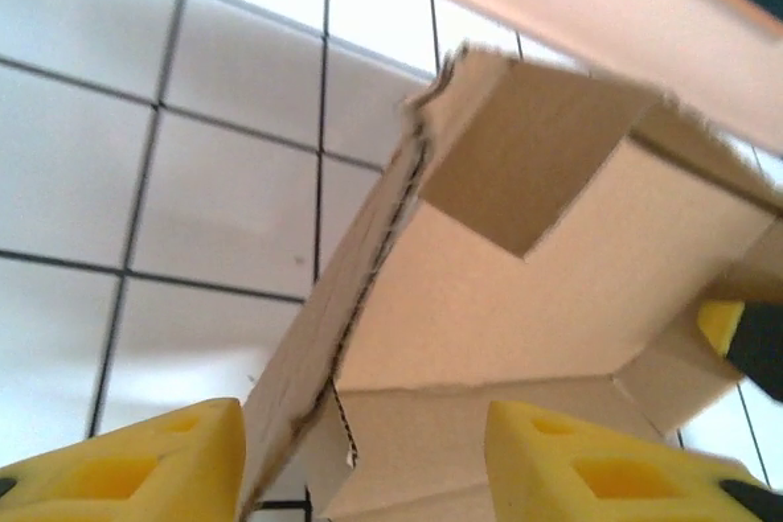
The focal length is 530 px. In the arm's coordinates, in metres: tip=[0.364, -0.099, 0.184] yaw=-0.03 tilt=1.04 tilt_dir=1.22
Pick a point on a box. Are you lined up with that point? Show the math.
Box: at (569, 172)
Spot straight below the gripper: (174, 477)
Offset right in the picture ≈ 0.056 m
Offset up in the picture ≈ 0.067 m
Picture right, in the arm's axes = (cos(yaw), sin(yaw)) = (cos(-0.03), sin(-0.03)) = (1.000, -0.030)
Picture up, in the arm's axes = (-sin(yaw), cos(yaw)) = (0.030, 1.000)
Move = offset right × picture right + offset up × picture up = 0.056 × (1.000, -0.030) + 0.067 × (0.030, 1.000) = (0.058, 0.065) m
New position = tip + move = (0.364, -0.099) + (0.058, 0.065) = (0.422, -0.034) m
Length of the move = √(0.058² + 0.065²) = 0.087 m
Lined up (within 0.02 m)? 0.087 ≥ 0.02, so no
